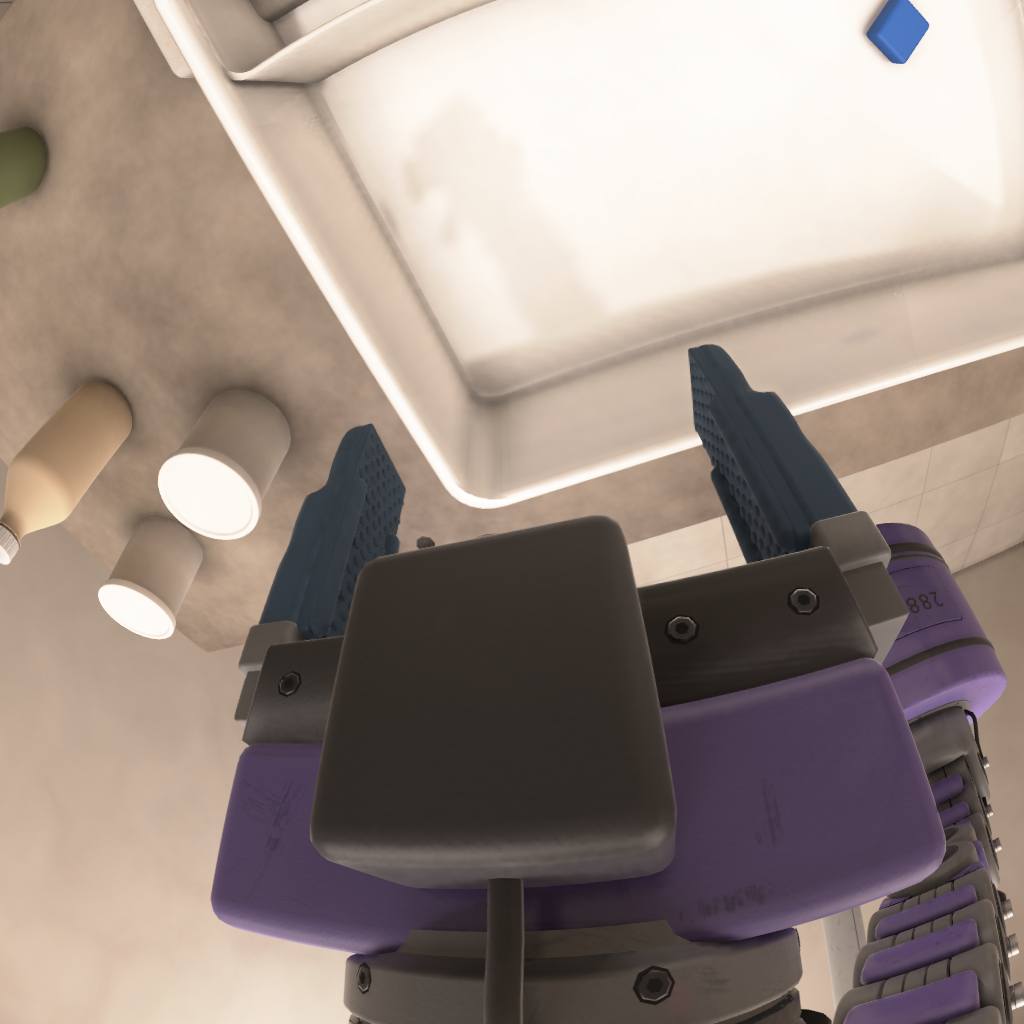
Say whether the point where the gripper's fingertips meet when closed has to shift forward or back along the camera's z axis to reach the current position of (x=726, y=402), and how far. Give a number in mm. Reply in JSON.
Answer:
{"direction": "back", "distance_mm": 40}

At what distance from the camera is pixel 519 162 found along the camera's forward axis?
300mm

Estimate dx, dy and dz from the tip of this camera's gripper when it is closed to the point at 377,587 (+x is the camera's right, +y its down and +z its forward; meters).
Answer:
(-0.022, 0.036, -0.099)

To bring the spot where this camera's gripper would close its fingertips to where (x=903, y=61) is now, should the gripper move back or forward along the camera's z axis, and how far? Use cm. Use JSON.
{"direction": "forward", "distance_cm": 4.4}

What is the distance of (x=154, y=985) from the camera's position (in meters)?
0.849

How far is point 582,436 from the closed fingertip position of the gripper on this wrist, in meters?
0.203

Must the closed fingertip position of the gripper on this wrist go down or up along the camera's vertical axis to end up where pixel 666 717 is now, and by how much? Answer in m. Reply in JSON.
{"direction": "down", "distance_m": 0.052}

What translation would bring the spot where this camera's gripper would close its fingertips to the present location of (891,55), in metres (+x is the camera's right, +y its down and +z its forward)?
(0.265, -0.300, 0.047)

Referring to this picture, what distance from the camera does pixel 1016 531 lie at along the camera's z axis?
6.099 feet

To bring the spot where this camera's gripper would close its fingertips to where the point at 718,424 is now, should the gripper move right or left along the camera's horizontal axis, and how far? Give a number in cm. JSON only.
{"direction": "right", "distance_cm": 4.0}

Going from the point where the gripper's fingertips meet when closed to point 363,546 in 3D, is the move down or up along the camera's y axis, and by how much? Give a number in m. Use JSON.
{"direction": "down", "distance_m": 0.036}

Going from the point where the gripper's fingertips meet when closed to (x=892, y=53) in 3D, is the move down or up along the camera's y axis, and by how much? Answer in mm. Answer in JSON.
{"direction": "up", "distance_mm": 299}

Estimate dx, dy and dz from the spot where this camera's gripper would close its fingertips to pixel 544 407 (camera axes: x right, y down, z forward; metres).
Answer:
(0.018, -0.053, 0.241)

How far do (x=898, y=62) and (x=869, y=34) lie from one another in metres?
0.030

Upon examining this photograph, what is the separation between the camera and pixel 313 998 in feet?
4.408

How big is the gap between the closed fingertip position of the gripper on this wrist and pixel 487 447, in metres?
0.232

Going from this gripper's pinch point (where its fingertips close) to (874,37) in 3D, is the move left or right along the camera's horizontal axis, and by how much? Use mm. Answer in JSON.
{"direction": "right", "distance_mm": 248}

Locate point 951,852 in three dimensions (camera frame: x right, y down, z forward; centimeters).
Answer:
(36.5, 28.3, 26.2)
